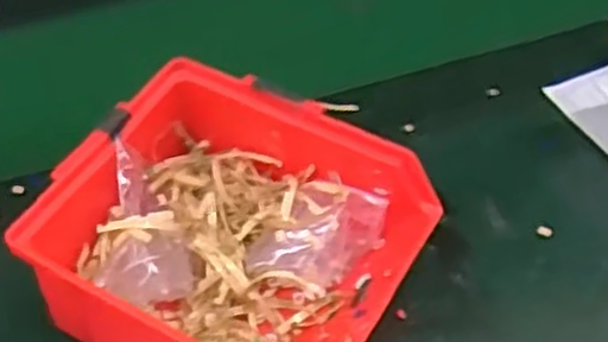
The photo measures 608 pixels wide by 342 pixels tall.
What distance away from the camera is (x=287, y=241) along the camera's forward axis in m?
0.339

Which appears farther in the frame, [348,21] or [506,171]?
[348,21]

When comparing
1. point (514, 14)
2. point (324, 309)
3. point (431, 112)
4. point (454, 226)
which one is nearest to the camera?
point (324, 309)

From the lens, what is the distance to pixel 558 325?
355 millimetres

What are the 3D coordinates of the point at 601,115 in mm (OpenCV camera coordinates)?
(143, -26, 410)

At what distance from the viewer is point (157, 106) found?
352mm

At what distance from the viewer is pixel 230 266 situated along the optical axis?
13.18 inches

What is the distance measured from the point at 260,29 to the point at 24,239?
313 millimetres

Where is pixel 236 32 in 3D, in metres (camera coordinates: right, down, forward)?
(-0.047, -0.096, 0.568)

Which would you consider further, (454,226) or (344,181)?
(454,226)

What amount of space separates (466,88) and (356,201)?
0.424ft

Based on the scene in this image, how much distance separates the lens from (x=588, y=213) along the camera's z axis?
0.397m

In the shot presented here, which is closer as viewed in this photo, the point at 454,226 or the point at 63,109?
the point at 454,226

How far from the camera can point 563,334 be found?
13.89 inches

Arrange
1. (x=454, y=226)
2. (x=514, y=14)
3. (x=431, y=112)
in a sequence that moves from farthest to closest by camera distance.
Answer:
(x=514, y=14), (x=431, y=112), (x=454, y=226)

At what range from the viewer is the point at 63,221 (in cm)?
31.0

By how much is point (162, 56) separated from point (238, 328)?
260 millimetres

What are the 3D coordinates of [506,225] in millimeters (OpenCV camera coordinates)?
(94, 26, 388)

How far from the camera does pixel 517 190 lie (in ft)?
1.319

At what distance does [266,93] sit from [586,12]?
0.250 metres

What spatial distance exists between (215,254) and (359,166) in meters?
0.070

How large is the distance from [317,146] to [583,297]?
0.135m

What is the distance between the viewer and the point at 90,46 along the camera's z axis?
53.2 centimetres
